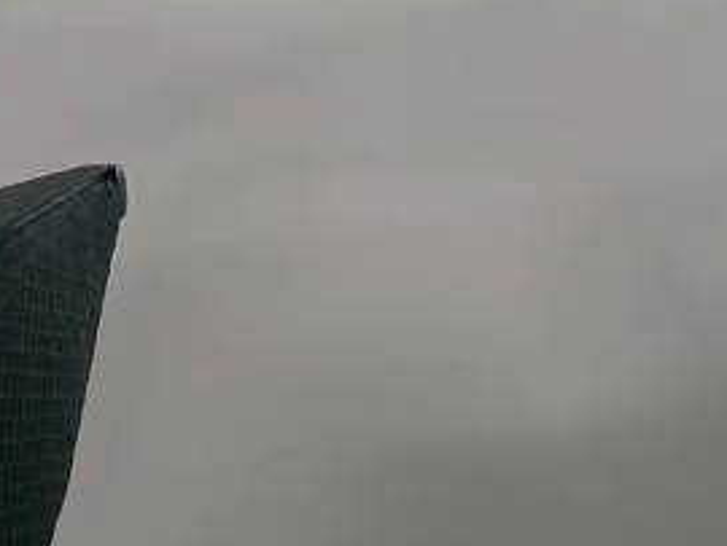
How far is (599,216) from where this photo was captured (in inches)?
5.71

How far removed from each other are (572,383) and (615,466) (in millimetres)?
12

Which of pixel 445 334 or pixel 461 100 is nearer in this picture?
pixel 445 334

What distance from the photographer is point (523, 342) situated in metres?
0.130

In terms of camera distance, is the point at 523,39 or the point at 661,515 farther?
the point at 523,39

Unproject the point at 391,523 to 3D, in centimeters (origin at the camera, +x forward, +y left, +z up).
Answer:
(11.5, -0.3, -2.6)

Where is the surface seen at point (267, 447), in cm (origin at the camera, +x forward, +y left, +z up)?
(11.9, 1.0, -1.9)

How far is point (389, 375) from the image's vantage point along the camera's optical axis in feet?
0.417

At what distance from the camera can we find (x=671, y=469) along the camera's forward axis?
118mm

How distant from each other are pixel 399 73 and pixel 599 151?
36mm

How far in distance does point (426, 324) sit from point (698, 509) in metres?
0.038

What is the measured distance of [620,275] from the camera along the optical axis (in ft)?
0.450

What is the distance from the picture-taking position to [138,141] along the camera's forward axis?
15.7cm

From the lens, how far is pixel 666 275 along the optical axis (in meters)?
0.137

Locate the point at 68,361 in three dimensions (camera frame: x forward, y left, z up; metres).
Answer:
(0.088, 0.024, -0.007)

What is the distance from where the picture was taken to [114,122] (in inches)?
6.31

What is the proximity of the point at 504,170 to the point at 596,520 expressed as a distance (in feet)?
0.182

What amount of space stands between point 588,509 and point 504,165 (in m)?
0.055

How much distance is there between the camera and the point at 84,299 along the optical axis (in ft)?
0.305

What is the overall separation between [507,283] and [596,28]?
0.065 meters
